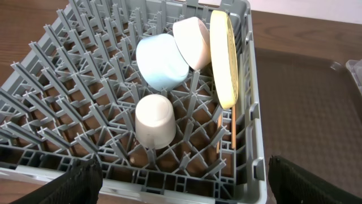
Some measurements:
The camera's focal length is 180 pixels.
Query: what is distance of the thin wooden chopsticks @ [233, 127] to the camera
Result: About 15 inches.
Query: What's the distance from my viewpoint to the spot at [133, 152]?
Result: About 14 inches.
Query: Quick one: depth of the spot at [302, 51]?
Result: About 22 inches.
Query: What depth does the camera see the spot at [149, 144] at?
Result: About 12 inches.
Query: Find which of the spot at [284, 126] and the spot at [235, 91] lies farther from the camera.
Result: The spot at [284, 126].
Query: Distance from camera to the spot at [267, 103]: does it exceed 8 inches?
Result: Yes.
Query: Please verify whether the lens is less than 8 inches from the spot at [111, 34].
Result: No.
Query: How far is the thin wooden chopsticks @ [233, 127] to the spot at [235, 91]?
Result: About 3 inches.
